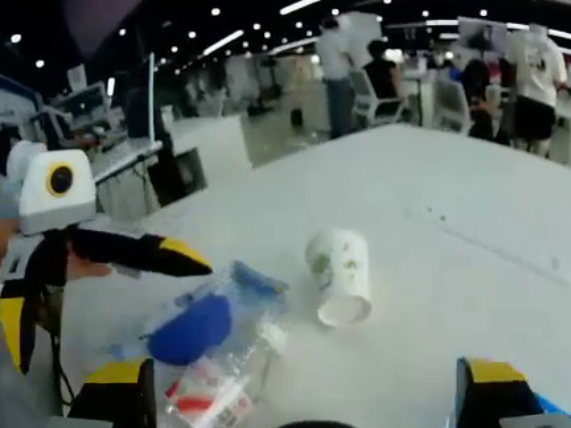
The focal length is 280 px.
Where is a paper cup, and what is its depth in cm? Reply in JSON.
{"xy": [339, 264], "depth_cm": 26.7}
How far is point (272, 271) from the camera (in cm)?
36.6
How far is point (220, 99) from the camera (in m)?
4.56
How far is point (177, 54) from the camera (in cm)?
382.8
